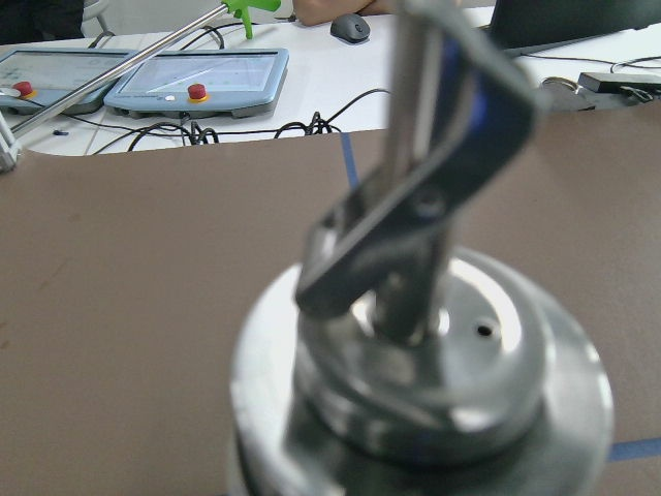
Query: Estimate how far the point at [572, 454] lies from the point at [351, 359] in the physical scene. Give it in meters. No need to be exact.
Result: 0.06 meters
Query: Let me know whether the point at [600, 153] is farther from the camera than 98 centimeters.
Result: No
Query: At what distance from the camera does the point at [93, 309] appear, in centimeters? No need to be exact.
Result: 39 centimeters
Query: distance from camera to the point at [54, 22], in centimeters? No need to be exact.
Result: 128 centimeters
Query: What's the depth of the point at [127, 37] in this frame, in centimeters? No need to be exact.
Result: 109 centimeters
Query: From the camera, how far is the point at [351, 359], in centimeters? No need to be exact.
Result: 13 centimeters
